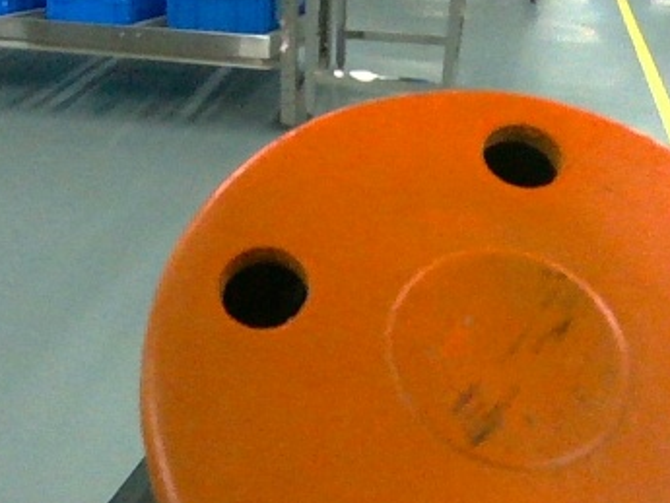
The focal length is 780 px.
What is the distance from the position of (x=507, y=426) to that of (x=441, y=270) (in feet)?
0.057

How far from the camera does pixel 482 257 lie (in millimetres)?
85

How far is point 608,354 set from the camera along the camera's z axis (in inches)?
3.17

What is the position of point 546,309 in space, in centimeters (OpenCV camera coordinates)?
(2.2, 0.6, 8.2)

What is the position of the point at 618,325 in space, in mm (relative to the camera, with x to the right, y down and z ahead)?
(29, 8, 82)

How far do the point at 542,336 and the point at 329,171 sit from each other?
0.030 metres

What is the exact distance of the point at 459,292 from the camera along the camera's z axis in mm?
83

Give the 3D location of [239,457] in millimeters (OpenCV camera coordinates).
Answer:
(-9, 20, 76)

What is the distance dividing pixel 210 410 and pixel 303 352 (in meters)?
0.011

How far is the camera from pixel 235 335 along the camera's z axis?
8.3 centimetres

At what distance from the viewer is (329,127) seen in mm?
94

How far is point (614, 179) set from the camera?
90mm

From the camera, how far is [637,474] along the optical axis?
0.075 metres

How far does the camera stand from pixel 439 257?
85mm

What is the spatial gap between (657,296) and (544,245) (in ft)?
0.041

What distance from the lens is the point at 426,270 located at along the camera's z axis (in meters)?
0.085
